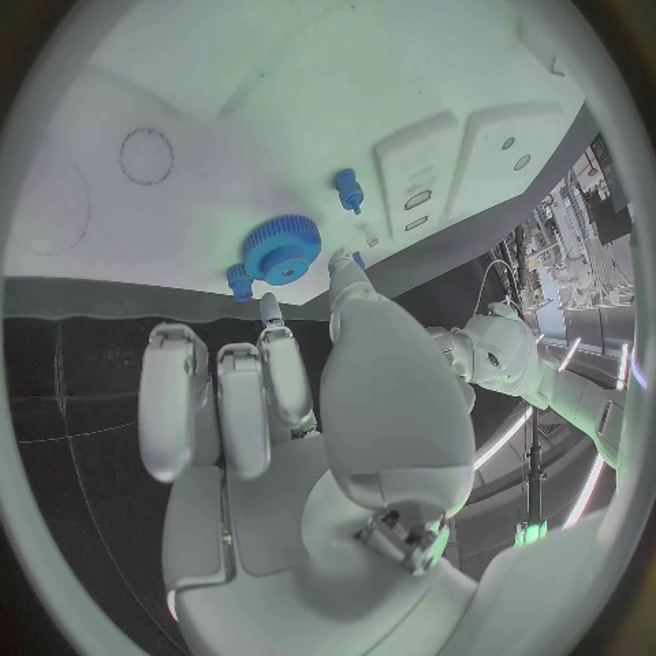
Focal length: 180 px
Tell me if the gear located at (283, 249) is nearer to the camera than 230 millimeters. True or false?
true
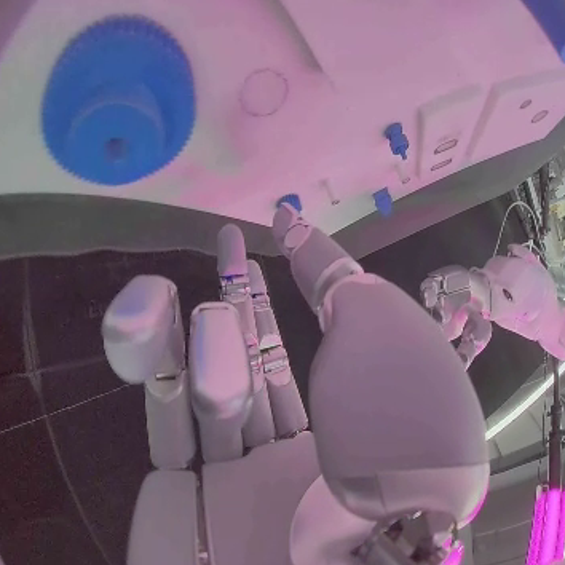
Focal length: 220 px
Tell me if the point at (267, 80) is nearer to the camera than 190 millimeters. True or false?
true
